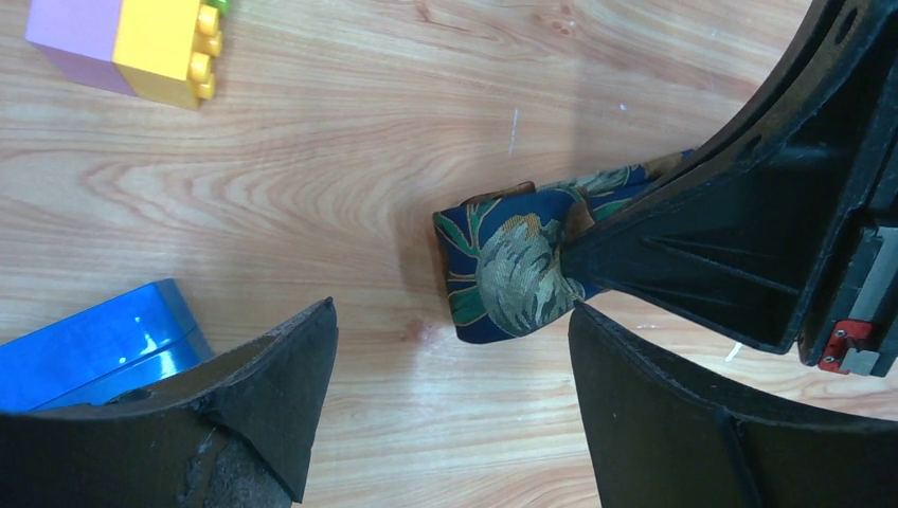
> From the camera's view, is it false that the blue block at [132, 341] is to the right of the gripper?
yes
> Should a planner that only sees the left half of the picture be able to grasp the blue block at [132, 341]?
yes
